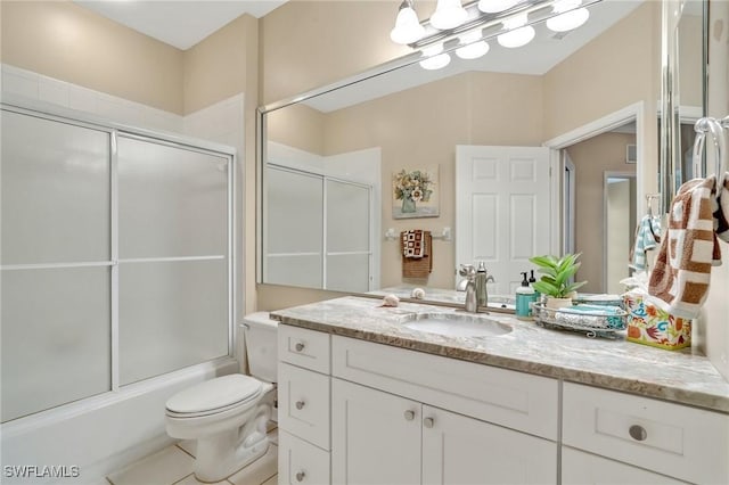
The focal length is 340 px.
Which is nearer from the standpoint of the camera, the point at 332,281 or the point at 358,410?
the point at 358,410

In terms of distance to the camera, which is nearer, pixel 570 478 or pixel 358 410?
pixel 570 478

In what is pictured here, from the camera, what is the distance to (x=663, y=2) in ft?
3.64

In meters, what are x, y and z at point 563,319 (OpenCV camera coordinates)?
(0.64, 0.25, 1.09)

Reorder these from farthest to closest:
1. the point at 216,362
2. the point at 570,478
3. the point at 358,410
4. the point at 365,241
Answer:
the point at 216,362 > the point at 365,241 > the point at 358,410 > the point at 570,478

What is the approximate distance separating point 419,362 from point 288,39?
2.19 metres

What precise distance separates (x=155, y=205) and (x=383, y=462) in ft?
5.86

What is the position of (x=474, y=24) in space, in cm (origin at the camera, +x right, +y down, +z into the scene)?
(47, -94, 146)

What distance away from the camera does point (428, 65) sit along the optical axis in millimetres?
1612

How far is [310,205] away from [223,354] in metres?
1.18

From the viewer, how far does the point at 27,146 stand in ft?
5.03

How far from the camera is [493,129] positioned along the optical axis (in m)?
1.45

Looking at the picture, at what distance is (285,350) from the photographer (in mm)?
1402

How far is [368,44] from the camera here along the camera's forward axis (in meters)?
1.85

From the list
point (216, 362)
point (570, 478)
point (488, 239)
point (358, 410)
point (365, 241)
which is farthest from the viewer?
point (216, 362)

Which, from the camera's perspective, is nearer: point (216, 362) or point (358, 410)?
point (358, 410)

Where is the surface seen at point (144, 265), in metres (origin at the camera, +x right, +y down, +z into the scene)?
(-1.24, 0.13, 1.92)

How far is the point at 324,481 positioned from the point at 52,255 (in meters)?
1.59

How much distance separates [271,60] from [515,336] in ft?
7.52

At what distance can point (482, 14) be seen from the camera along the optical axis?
4.72ft

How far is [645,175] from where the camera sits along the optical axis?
1.16 metres

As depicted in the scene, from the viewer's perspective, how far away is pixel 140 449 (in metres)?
1.81

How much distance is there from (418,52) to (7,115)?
1850 mm
